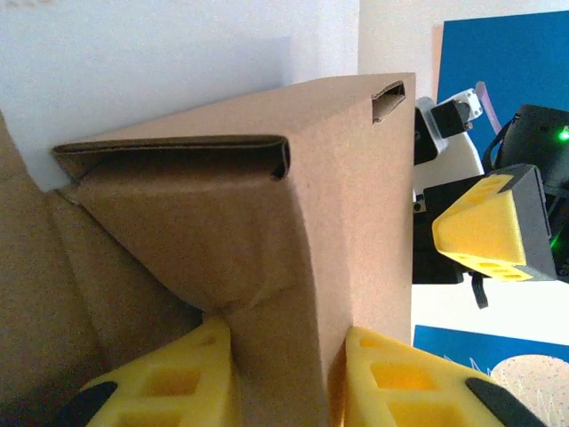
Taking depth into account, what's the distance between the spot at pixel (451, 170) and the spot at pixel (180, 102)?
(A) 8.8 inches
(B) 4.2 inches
A
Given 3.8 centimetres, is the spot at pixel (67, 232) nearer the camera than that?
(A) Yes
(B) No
B
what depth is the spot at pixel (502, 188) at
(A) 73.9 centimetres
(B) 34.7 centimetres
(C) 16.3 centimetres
C
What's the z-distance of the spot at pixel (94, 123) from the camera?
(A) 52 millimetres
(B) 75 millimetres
B
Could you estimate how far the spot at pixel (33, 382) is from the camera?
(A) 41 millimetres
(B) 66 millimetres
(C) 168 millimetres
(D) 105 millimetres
B
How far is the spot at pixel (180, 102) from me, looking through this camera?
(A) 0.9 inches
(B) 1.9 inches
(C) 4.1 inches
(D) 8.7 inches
C
